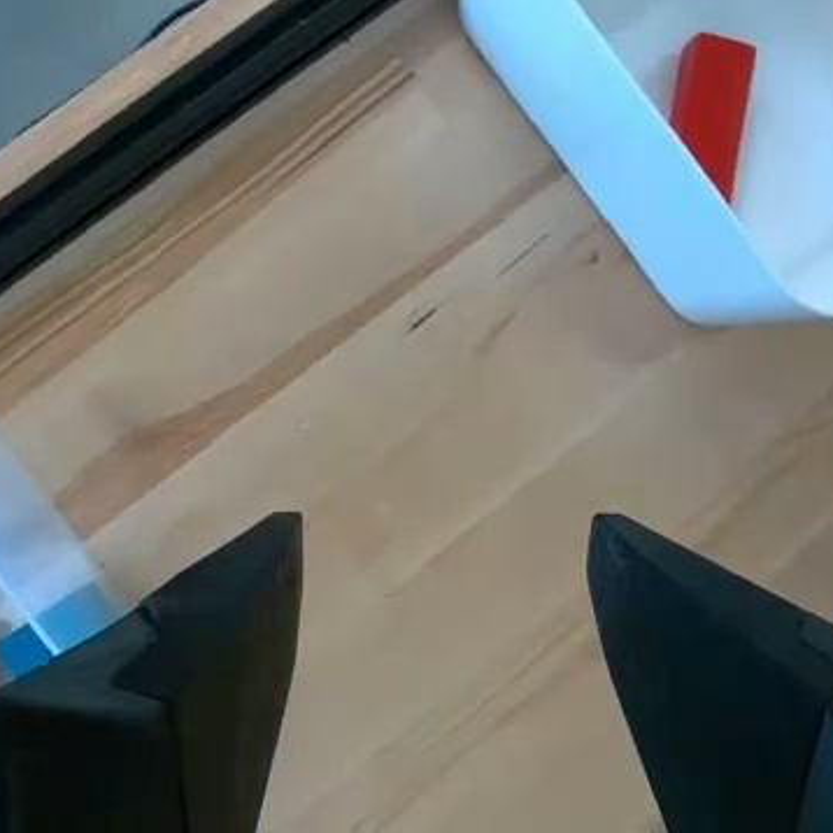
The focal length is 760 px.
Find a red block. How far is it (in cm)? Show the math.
Location: (717, 66)
Endpoints: (674, 109), (743, 120)
Span in the image = √((743 − 674)² + (120 − 109)²) = 70 px
Real span ≈ 2.7 cm
Distance = focal length × real span ÷ span in the image = 760 × 2.7 ÷ 70 = 29.3 cm
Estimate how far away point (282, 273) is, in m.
0.294
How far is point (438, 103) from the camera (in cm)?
30.0
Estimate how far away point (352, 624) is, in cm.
29.1
